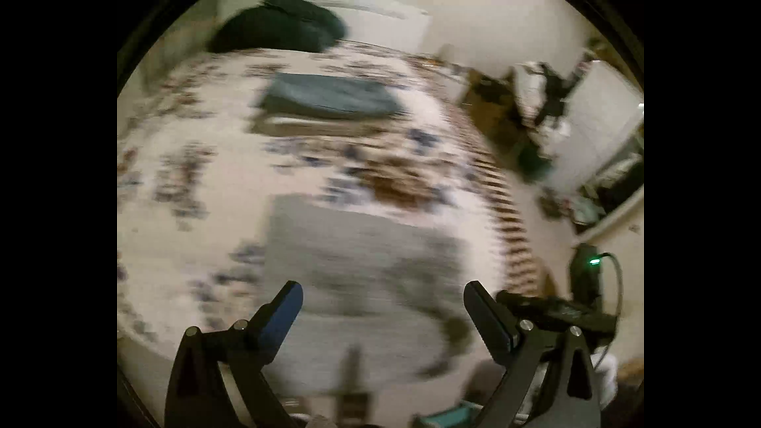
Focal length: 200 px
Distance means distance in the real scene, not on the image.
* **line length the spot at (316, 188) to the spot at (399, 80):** 31.6 in.
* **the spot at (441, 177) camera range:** 19.4 in.
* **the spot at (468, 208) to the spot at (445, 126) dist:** 15.1 in.
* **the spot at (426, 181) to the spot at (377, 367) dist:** 15.9 in.
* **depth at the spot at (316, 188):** 14.8 in.
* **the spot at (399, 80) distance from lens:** 32.0 in.
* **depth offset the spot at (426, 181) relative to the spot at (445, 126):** -7.7 in.
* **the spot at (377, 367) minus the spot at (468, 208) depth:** -7.7 in.
